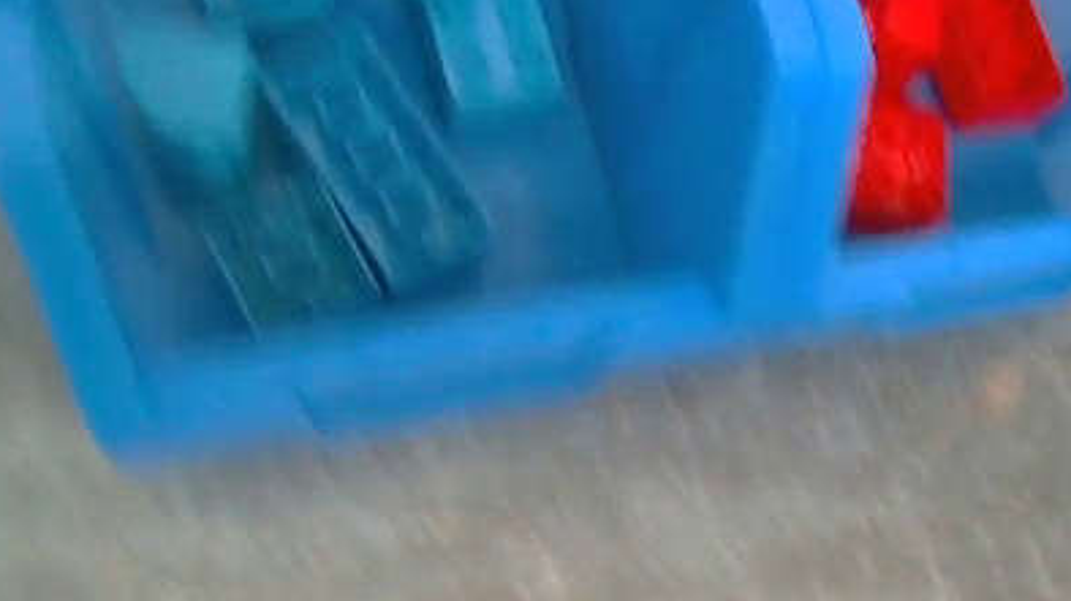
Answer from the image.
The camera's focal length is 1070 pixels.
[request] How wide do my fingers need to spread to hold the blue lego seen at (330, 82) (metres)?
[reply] 0.030m
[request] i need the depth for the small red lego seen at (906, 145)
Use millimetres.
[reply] 323mm
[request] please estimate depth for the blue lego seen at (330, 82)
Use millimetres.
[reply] 277mm
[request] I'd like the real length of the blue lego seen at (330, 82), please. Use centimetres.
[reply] 7.7cm
